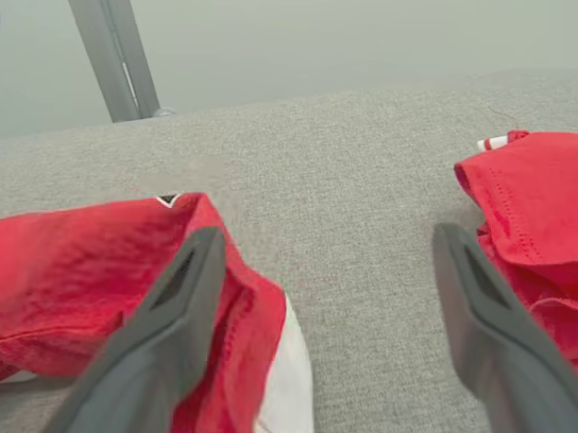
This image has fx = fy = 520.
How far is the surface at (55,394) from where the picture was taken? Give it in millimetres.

Approximately 219 mm

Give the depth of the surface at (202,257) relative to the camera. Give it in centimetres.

Approximately 9.8 cm

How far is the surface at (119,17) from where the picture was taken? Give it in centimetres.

Approximately 69.1 cm

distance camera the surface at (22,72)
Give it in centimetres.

Approximately 71.4 cm

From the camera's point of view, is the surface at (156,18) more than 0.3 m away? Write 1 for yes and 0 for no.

1

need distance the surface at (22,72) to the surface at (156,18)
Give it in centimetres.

Approximately 19.9 cm

